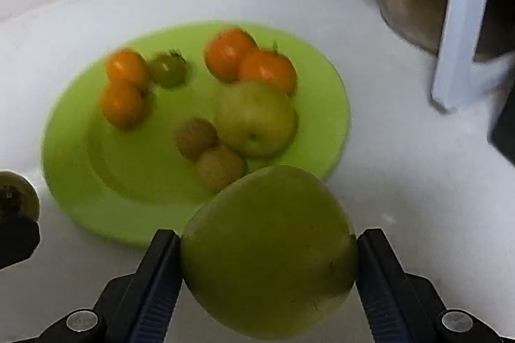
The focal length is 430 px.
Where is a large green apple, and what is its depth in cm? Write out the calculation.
Pixel: (256, 119)
Edges: (214, 119), (296, 119)
Apparent span = 296 - 214 = 82 px
Physical span ≈ 5.0 cm
Depth = focal length × physical span / apparent span = 430 × 5.0 / 82 = 26.2 cm
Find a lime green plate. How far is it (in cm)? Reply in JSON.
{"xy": [124, 185], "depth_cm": 26.7}
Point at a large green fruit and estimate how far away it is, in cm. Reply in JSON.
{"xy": [268, 254], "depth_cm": 9.9}
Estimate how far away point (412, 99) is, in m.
0.317
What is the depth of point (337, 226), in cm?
10.6
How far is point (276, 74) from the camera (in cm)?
29.1
